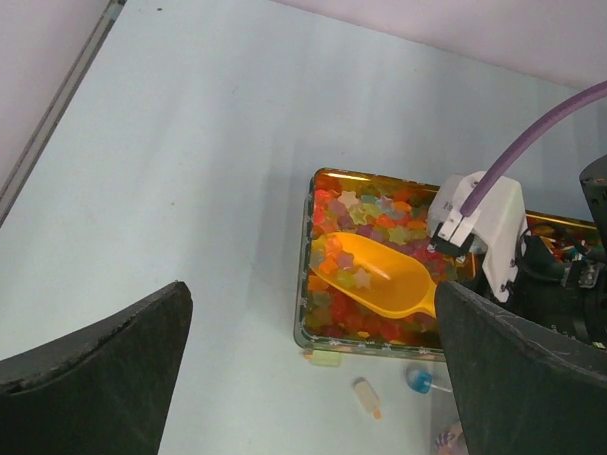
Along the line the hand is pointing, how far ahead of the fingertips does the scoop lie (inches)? 4.9
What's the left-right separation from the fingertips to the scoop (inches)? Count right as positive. 3.1
